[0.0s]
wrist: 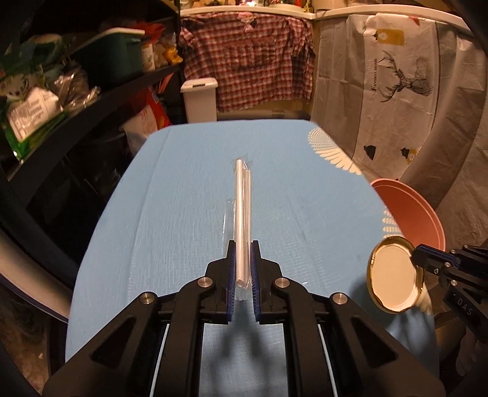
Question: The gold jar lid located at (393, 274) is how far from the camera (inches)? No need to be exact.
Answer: approx. 5 in

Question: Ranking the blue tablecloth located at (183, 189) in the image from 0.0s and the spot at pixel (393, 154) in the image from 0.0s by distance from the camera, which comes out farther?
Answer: the spot at pixel (393, 154) in the image from 0.0s

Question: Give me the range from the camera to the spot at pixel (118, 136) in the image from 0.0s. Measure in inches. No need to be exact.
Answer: approx. 17 in

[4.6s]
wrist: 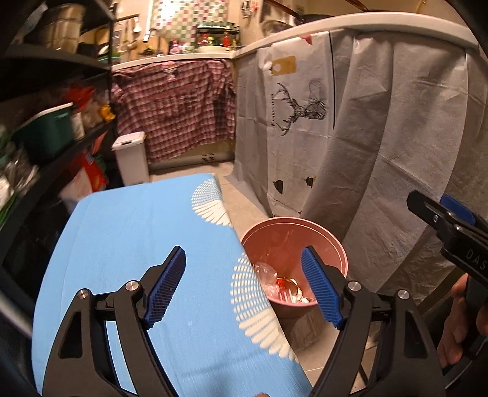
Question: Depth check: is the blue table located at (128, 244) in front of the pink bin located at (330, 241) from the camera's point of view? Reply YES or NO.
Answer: YES

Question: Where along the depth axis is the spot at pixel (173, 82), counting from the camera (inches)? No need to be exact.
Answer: approx. 38 in

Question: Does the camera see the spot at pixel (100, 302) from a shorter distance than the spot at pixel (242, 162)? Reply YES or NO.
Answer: YES

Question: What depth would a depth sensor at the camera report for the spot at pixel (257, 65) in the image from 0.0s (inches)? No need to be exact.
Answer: approx. 37 in

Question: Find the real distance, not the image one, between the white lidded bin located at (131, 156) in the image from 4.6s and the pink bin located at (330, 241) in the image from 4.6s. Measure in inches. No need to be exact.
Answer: approx. 41 in

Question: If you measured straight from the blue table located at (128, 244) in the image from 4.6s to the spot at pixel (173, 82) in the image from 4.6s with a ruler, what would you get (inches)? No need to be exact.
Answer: approx. 42 in

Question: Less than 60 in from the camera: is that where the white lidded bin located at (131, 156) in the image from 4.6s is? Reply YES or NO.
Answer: YES

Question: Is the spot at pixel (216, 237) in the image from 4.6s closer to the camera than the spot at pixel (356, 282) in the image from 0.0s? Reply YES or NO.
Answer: NO

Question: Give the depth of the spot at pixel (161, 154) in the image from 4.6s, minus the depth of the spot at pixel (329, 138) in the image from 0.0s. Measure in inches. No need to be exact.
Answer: 29 in

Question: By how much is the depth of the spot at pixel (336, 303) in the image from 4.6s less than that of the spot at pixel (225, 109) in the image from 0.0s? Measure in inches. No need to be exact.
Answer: 41 in

